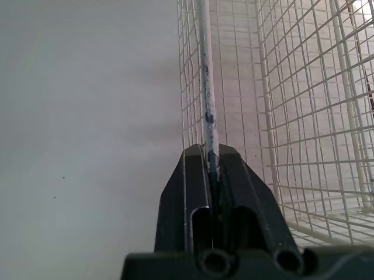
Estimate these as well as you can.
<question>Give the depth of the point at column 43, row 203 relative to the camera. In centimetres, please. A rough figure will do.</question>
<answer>16cm.</answer>
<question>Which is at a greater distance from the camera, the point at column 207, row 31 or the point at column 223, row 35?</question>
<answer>The point at column 223, row 35.</answer>
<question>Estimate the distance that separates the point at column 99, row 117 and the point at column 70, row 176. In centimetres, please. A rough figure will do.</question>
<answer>5cm.</answer>
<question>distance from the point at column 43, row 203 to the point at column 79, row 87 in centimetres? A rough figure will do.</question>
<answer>9cm.</answer>
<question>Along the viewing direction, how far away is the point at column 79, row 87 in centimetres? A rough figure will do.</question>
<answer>17cm.</answer>
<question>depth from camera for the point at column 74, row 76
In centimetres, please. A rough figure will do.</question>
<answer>17cm.</answer>
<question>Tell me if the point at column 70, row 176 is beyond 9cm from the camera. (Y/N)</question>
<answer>Y.</answer>
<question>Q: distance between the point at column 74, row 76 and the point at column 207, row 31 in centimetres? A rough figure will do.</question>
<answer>13cm.</answer>
